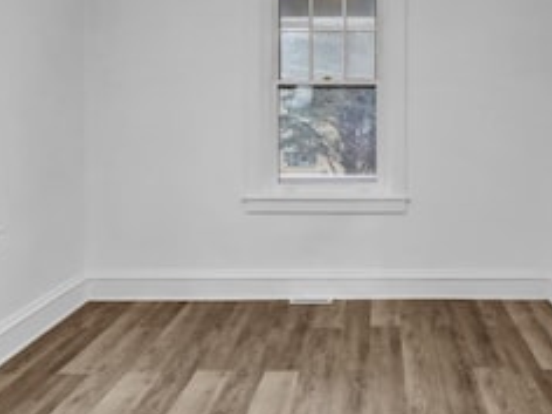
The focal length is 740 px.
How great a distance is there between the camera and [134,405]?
3.52 m

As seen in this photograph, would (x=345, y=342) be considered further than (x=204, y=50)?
No

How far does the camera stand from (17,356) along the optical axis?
423 cm

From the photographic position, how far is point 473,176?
4835 millimetres

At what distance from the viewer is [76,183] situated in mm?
5041

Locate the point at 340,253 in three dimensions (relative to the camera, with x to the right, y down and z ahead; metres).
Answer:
(0.45, 0.30, 5.03)

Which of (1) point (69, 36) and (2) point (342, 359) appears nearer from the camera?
(2) point (342, 359)

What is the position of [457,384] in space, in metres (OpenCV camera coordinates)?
(0.86, 0.82, 3.53)

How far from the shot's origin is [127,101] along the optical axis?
5071mm

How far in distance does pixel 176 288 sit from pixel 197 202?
583mm

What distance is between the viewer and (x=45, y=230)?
4.65 meters

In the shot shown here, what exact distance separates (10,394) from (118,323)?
103 cm

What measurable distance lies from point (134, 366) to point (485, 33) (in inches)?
114

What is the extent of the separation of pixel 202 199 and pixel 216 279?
532mm

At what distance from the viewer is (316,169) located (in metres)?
5.09

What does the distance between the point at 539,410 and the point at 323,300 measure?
199cm

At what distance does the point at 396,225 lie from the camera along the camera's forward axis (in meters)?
4.95

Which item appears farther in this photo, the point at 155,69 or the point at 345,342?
the point at 155,69

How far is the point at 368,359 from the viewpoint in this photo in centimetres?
393

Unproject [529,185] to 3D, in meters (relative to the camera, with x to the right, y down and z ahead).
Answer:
(1.69, -0.14, 4.78)

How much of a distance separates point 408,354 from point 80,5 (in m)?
3.03
